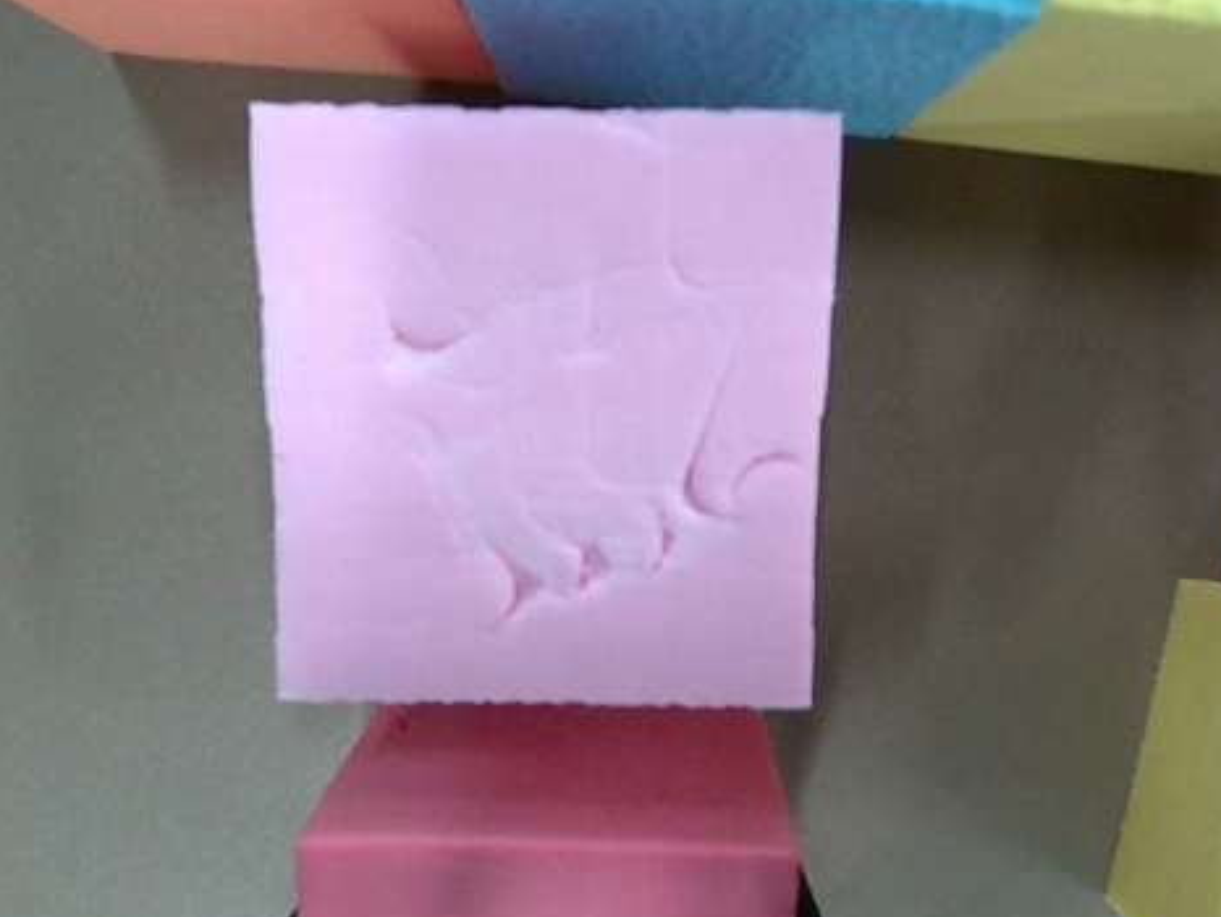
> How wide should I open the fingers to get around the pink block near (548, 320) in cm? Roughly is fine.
6 cm
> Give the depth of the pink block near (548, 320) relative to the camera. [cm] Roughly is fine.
10 cm
